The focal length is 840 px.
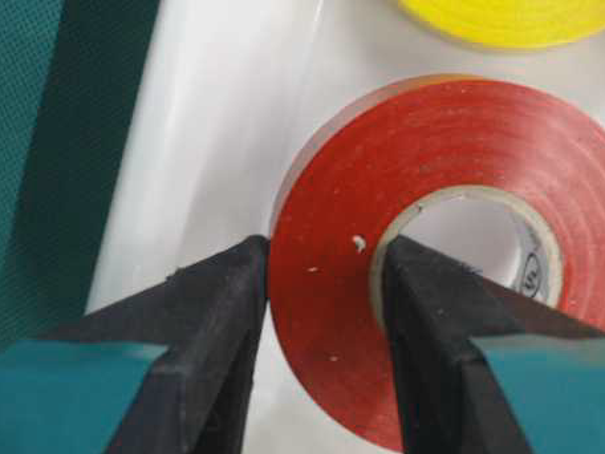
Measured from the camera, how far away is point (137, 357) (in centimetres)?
9.1

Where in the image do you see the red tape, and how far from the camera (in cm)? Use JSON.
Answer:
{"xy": [472, 141], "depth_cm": 14.1}

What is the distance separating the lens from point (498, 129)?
140 millimetres

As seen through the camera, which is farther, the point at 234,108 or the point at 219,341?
the point at 234,108

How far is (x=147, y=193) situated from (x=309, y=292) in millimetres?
38

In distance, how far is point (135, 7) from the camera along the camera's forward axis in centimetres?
19.6

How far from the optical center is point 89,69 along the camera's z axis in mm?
199

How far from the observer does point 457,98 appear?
14.0cm

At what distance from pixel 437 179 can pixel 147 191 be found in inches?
2.18

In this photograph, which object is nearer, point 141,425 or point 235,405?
point 141,425

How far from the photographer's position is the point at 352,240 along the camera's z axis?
0.14 meters

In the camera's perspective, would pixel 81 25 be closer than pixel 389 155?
No

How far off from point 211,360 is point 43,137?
120mm

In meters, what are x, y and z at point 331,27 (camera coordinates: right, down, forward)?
(0.006, -0.045, 0.192)

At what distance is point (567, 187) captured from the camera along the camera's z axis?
141 millimetres

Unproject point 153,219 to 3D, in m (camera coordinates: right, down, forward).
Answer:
(-0.029, -0.001, 0.164)

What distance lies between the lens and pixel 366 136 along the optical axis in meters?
0.14

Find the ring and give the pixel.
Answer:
(325, 266)

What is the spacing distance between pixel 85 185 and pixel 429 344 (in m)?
0.12
